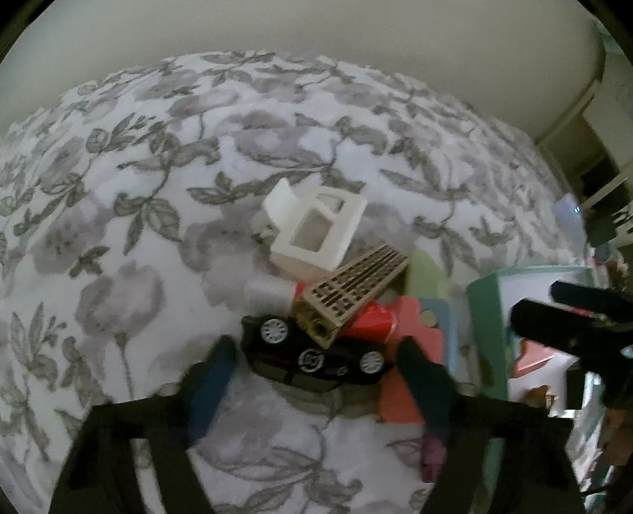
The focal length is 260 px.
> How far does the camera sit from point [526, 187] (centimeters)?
24.8 centimeters
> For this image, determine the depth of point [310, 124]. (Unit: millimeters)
196 millimeters
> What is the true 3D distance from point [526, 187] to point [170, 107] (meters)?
0.428 meters
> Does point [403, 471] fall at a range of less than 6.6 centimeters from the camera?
no
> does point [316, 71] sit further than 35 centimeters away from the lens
no
